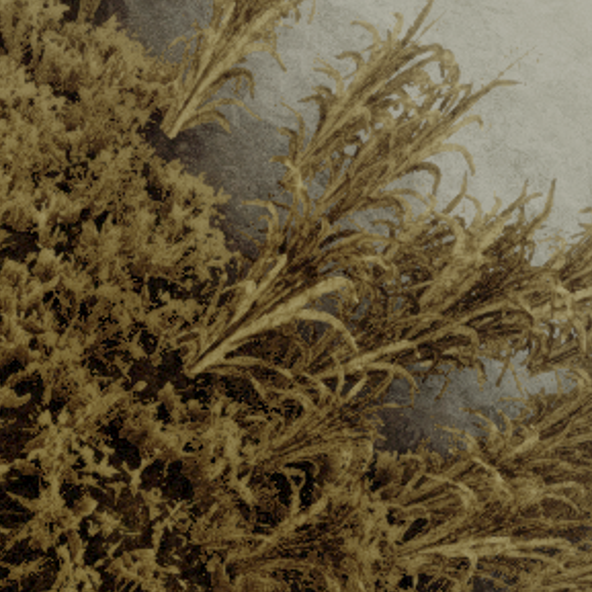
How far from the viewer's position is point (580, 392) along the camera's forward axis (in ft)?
17.3

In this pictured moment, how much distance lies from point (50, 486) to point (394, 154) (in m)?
3.91

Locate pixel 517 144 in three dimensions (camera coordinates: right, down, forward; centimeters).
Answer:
(269, -188, 937)

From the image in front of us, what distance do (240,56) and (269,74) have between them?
2.08m

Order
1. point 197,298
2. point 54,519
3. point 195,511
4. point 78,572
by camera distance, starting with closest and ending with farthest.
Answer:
1. point 78,572
2. point 54,519
3. point 195,511
4. point 197,298

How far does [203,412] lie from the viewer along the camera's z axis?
178 inches

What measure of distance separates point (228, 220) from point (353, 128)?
4.21ft

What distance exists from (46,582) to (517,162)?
7686 millimetres

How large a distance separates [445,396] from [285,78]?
12.1 feet

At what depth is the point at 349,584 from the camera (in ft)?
13.5

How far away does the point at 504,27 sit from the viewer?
1097cm

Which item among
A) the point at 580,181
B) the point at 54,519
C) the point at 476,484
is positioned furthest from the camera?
the point at 580,181

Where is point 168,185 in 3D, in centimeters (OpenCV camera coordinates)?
(-108, -89, 538)

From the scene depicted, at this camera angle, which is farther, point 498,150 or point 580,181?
point 580,181

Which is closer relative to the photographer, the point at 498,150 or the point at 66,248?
the point at 66,248

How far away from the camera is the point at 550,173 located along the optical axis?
9453 mm

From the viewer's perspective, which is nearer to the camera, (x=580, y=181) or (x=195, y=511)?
(x=195, y=511)

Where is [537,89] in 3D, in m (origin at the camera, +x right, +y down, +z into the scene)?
(3.26, -2.86, 10.52)

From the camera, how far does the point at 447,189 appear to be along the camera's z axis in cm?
795

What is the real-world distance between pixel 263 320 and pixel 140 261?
124 cm

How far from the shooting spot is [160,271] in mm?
4937

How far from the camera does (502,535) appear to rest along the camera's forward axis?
398cm

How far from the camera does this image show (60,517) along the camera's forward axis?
11.8 feet
